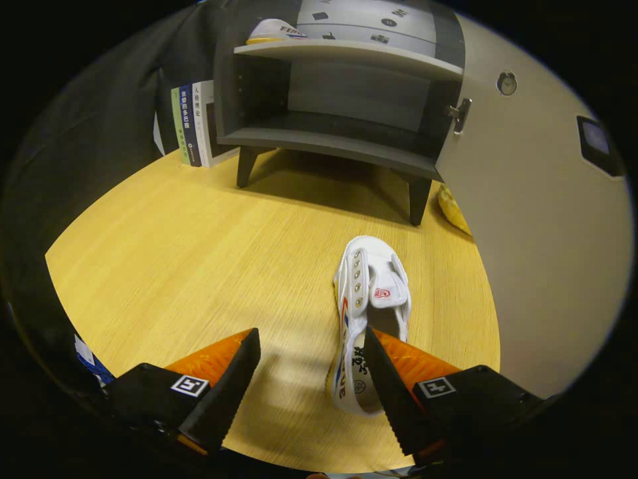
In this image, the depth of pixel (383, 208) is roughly 13.8 inches.
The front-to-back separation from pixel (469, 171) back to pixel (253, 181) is 9.5 inches.
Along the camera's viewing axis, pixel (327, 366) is 6.9 inches out.
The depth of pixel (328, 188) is 15.1 inches.
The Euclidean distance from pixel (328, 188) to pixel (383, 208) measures 4.2 inches.
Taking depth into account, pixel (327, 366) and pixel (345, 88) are 22.8 inches apart.
